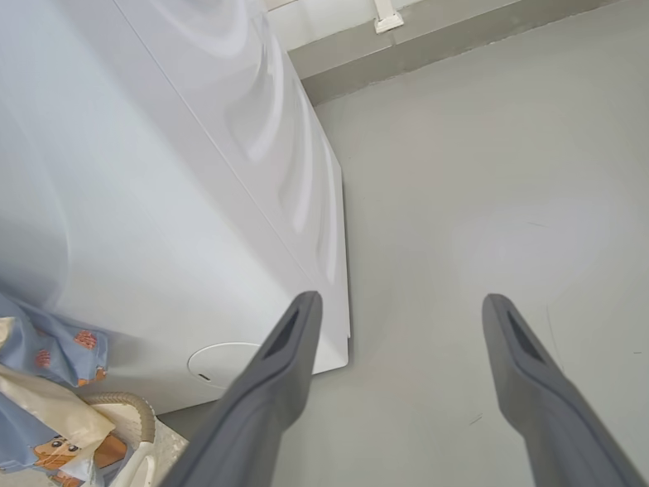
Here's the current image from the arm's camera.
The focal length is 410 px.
How far does the washing machine at x=150, y=147 lie from the point of view of this shot? Answer in cm. Number only. 27.8
camera to the spot at x=107, y=302 distance pls
Answer in cm. Number only. 38.9
Tell me how far into the scene the spot at x=447, y=70 sits, measured from the camera. Answer in cm. Number only. 90.1
Depth comparison between the spot at x=582, y=255 and the spot at x=581, y=426: which is farther? spot at x=582, y=255
Which of the two, the spot at x=400, y=285 or the spot at x=369, y=189, is further from the camera? spot at x=369, y=189
